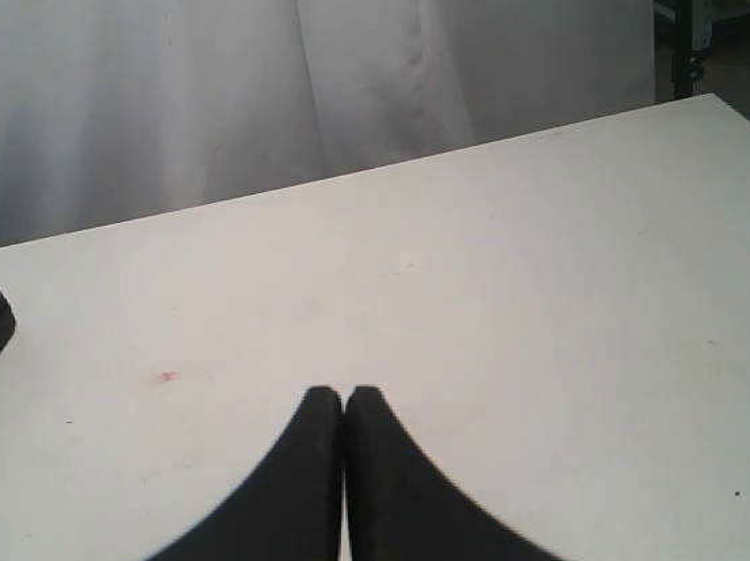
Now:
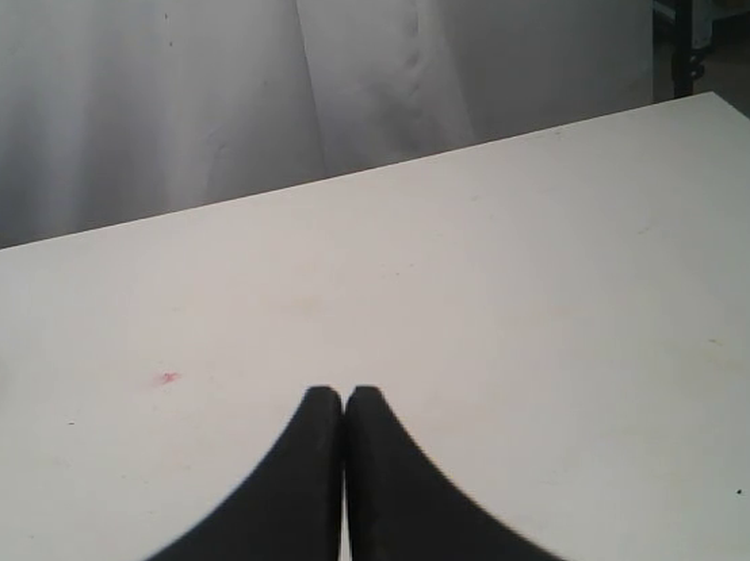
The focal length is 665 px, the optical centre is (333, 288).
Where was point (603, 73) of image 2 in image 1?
[603, 74]
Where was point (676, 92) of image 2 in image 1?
[675, 94]
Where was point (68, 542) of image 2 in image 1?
[65, 543]
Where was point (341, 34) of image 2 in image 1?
[341, 34]
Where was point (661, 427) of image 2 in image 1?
[661, 429]
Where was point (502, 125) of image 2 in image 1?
[502, 125]
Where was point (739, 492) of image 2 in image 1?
[737, 494]
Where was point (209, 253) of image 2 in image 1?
[208, 253]
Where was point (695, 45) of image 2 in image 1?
[695, 46]
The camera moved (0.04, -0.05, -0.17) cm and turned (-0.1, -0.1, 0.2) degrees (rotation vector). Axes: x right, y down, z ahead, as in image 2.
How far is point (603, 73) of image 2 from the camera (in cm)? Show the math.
In image 1: (603, 74)
Lens distortion: small
Corrected for the turn = (603, 74) rotated by (0.1, 0.1, -0.2) degrees = (604, 72)
Parallax in x = 604 - 603 = 1 px, too small to triangulate
Depth by eye ≈ 80.1 cm
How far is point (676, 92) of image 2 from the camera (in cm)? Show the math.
In image 1: (675, 94)
Lens distortion: small
Corrected for the turn = (675, 94) rotated by (0.1, 0.1, -0.2) degrees = (676, 91)
Parallax in y = 91 - 92 = -1 px, too small to triangulate
Depth by eye ≈ 85.2 cm
